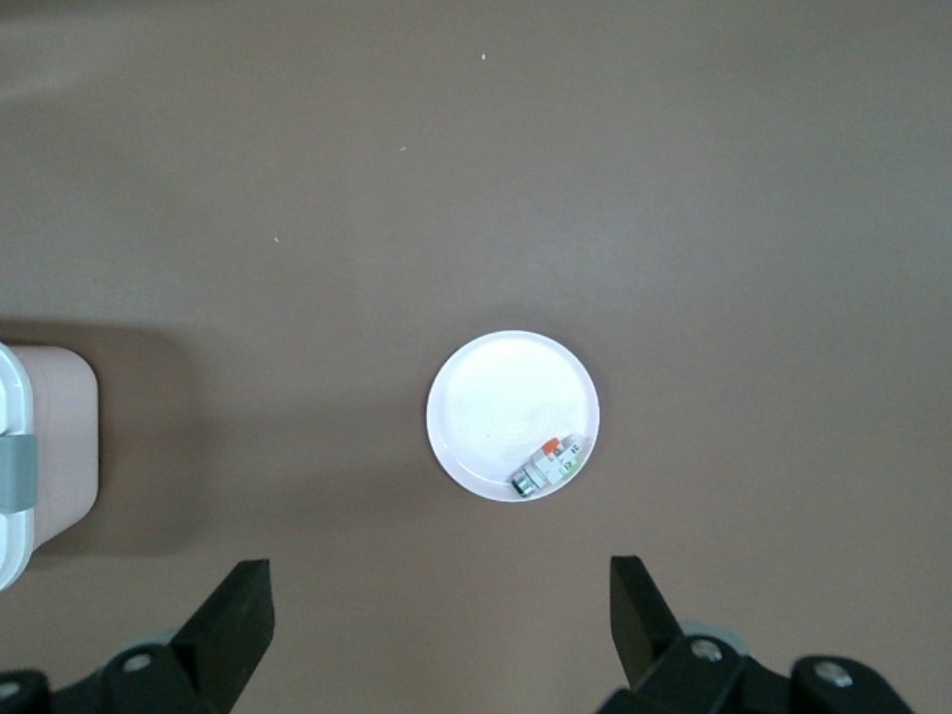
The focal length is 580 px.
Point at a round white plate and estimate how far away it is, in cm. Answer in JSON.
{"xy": [513, 390], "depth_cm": 62.5}
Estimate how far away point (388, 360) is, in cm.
62.6
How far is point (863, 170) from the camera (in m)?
0.610
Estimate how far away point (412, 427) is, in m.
0.631
